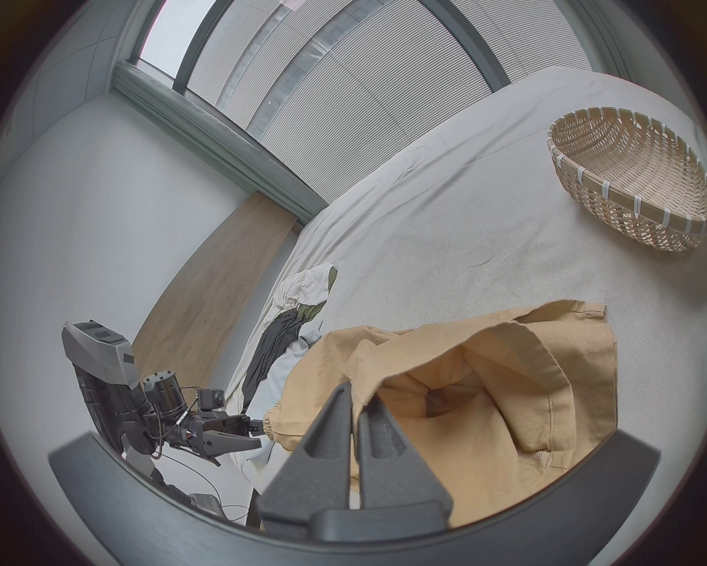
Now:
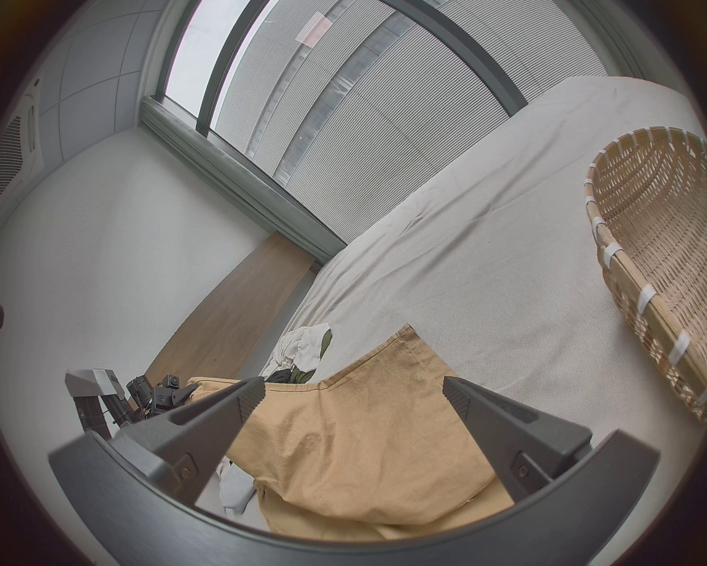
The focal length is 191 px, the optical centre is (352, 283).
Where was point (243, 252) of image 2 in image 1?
[225, 212]
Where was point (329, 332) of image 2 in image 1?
[334, 268]
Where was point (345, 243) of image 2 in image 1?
[327, 202]
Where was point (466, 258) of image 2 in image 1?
[461, 190]
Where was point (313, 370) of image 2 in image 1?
[323, 302]
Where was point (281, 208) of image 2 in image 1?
[264, 166]
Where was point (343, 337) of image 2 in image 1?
[350, 268]
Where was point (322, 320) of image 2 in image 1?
[321, 262]
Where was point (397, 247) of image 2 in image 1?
[392, 192]
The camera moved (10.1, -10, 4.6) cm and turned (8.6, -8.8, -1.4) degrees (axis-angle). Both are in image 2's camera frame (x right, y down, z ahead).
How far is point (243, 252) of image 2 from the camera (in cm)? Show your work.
Match in image 1: (225, 212)
Lens distortion: too large to triangulate
Depth ≈ 124.1 cm
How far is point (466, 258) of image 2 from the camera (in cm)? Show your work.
Match in image 1: (461, 190)
Lens distortion: too large to triangulate
Depth ≈ 29.4 cm
